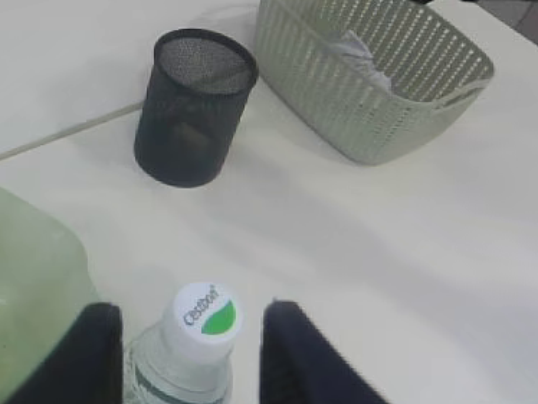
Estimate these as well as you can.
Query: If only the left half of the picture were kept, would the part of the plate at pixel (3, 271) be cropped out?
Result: no
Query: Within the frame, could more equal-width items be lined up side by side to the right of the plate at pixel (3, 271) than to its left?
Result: yes
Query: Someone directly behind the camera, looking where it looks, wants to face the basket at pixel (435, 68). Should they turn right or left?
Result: right
